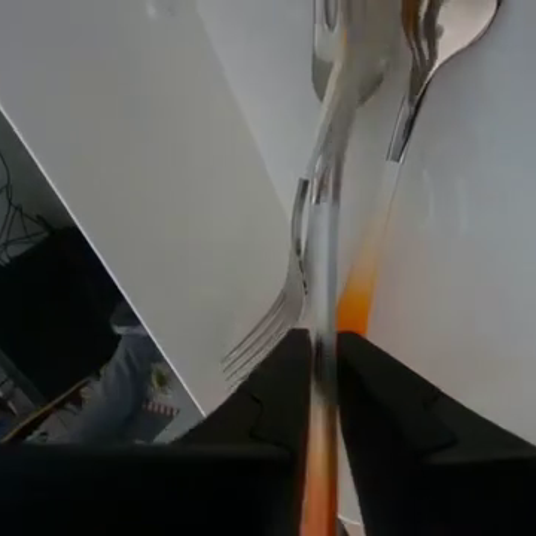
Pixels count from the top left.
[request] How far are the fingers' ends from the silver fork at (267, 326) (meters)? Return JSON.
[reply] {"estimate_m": 0.081}
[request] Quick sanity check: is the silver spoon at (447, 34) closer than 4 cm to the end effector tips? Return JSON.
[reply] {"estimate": false}
